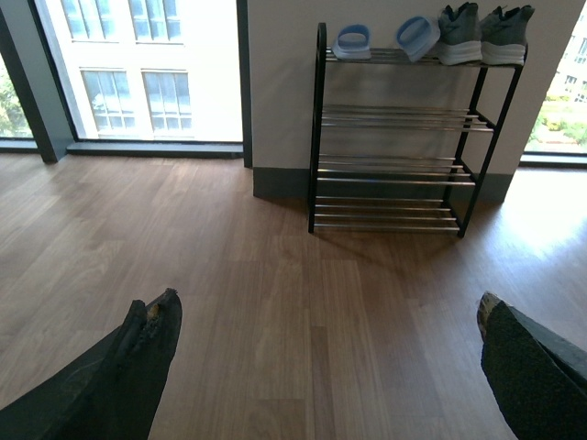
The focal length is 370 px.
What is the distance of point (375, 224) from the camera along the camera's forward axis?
3.534ft

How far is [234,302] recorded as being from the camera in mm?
800

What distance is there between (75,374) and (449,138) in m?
1.21

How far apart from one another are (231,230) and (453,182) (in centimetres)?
68.8

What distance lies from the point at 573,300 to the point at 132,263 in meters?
1.05

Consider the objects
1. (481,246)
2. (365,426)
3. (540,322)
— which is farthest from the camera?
(481,246)

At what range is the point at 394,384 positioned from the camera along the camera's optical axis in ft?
2.13

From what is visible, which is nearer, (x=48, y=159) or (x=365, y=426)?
(x=365, y=426)

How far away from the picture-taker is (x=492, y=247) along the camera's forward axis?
3.247 ft

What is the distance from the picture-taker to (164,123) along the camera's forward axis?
1.65m

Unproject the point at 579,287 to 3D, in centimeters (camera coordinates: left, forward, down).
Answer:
(-67.8, 85.9, 14.9)

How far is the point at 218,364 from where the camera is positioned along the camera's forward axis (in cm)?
67.4

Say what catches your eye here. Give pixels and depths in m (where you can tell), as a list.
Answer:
- grey sneakers [482, 34]: 0.807 m
- pale wall [279, 83]

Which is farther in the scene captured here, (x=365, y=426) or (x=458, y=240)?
(x=458, y=240)

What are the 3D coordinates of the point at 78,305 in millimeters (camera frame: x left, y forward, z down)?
(466, 788, 177)

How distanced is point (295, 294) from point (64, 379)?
2.527ft

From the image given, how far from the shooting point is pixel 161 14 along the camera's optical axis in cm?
141.9

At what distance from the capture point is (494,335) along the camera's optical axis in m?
0.09
